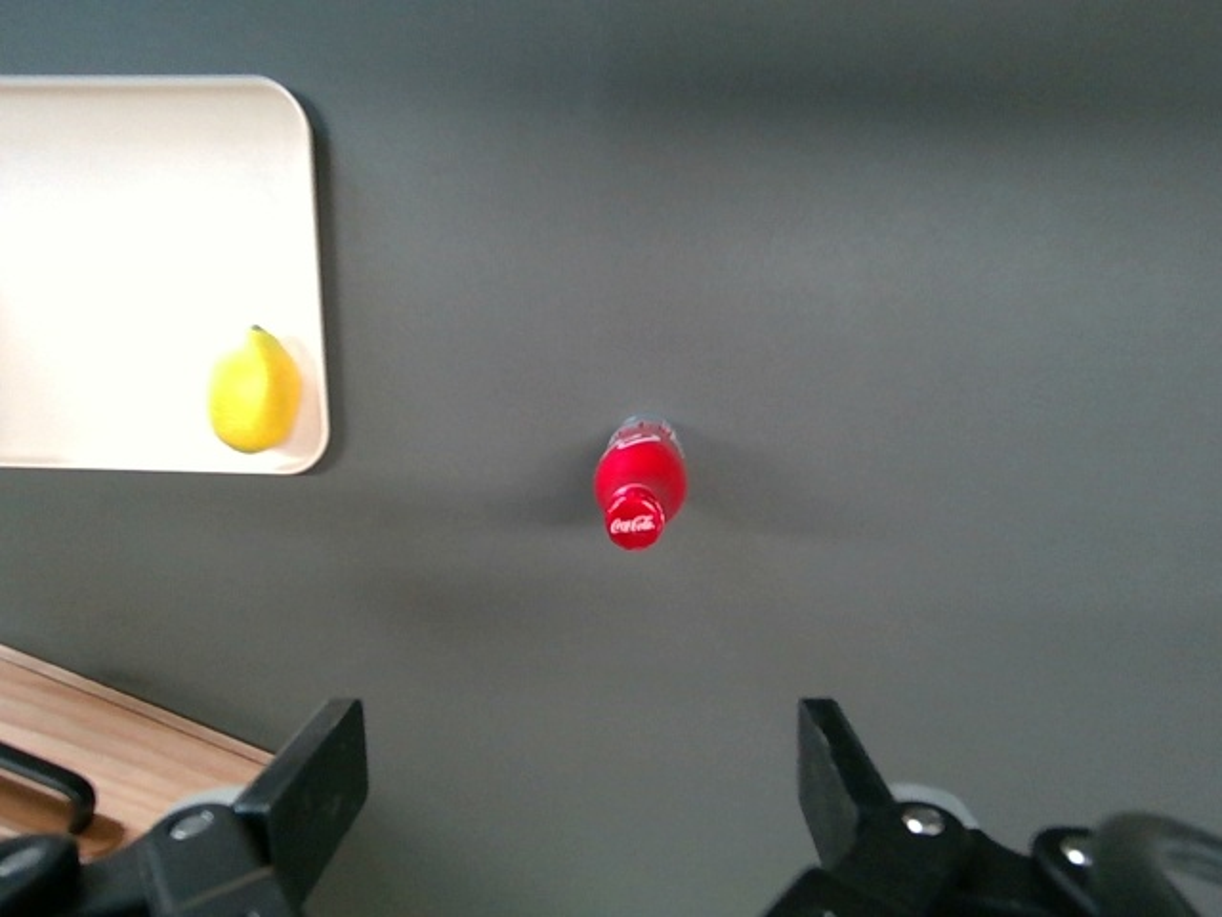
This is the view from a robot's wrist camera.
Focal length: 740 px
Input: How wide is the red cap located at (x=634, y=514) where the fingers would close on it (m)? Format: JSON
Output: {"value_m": 0.026}
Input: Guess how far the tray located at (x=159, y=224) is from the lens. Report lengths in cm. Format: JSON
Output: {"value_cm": 50.5}
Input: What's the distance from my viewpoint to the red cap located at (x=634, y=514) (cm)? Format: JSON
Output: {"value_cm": 33.6}
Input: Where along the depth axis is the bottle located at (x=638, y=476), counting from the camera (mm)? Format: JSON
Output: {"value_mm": 364}
